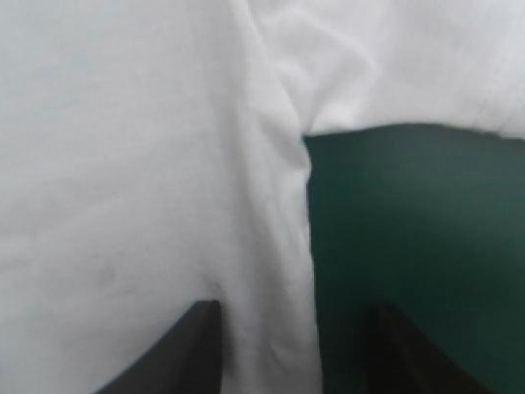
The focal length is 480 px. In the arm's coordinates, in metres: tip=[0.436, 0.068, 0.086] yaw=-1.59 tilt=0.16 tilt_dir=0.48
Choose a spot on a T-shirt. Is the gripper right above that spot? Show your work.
T-shirt: pixel (125, 174)
Going straight down, the gripper lands at: (295, 334)
Offset right in the picture ≈ -0.042 m
Offset up in the picture ≈ 0.040 m
Picture right, in the arm's axes = (cos(yaw), sin(yaw)) = (cos(-1.59), sin(-1.59)) = (-0.019, -1.000)
Picture up, in the arm's axes = (-sin(yaw), cos(yaw)) = (1.000, -0.019)
Move = offset right × picture right + offset up × picture up = -0.042 × (-0.019, -1.000) + 0.040 × (1.000, -0.019) = (0.041, 0.041) m
Target = tip + move = (0.436, 0.068) + (0.041, 0.041) = (0.477, 0.109) m
Length of the move = √(0.041² + 0.041²) = 0.058 m
Lined up (within 0.02 m)? 0.058 ≥ 0.02, so no
